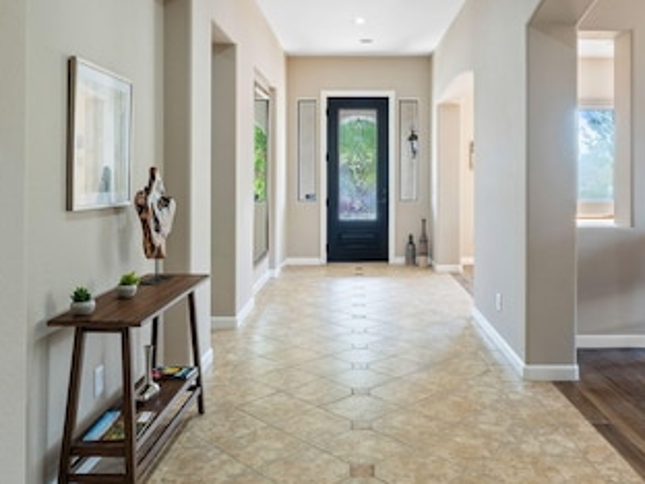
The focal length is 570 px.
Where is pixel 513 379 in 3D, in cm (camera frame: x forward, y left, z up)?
(373, -124, -86)

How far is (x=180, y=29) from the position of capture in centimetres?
343

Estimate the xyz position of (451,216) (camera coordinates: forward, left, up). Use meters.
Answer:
(7.93, -1.83, 0.39)

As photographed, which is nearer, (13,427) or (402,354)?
(13,427)

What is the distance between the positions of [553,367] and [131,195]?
2744mm

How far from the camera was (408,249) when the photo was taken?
8390mm

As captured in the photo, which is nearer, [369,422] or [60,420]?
[60,420]

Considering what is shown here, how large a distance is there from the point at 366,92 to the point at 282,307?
12.4 ft

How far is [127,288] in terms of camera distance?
264cm

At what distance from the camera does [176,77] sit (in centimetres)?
345

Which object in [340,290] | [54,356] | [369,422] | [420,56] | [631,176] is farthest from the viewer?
[420,56]

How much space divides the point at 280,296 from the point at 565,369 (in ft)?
10.9

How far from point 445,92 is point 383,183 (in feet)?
5.99

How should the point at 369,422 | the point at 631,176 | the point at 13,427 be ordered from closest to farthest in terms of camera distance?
the point at 13,427 → the point at 369,422 → the point at 631,176

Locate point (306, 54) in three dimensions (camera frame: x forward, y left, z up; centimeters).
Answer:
(802, 20, 271)

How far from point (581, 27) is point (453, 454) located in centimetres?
327

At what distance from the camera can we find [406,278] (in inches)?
290

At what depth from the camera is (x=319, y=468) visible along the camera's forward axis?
2.69 m

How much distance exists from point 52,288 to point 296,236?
20.3ft

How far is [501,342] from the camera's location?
4.28 metres

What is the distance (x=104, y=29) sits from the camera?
2.64 metres

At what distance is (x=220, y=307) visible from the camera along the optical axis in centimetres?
498

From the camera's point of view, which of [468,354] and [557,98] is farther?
[468,354]
